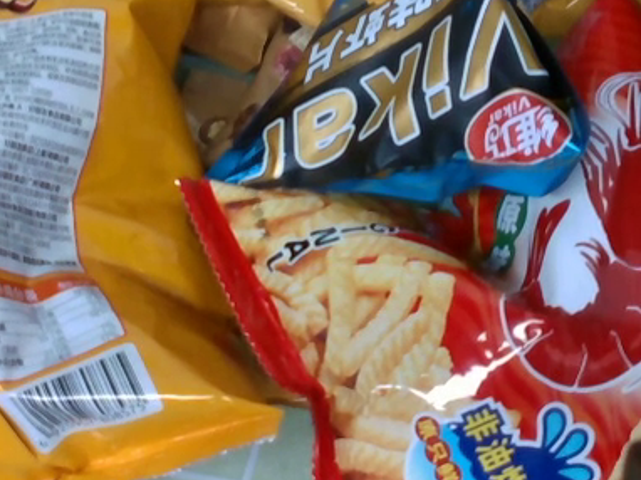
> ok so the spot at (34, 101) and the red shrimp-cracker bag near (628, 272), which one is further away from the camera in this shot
spot at (34, 101)
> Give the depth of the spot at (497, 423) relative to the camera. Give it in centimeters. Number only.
29.2
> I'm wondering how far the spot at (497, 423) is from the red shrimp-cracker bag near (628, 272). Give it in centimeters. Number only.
5.9
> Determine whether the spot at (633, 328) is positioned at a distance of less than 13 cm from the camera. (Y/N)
N.
